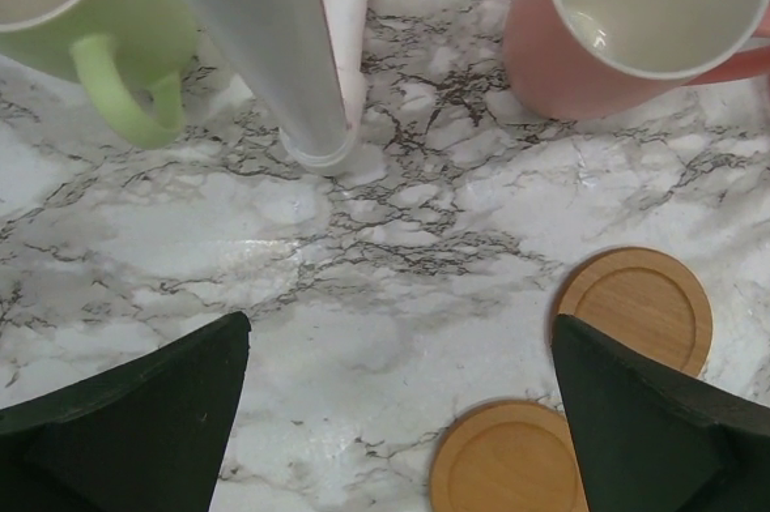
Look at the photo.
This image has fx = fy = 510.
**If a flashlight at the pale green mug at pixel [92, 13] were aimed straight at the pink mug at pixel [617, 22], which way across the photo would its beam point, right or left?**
right

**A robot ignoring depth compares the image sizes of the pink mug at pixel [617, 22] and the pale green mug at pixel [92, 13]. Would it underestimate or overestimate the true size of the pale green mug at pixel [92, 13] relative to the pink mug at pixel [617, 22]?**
overestimate

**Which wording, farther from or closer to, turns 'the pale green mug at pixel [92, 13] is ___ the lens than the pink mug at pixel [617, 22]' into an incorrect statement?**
farther from

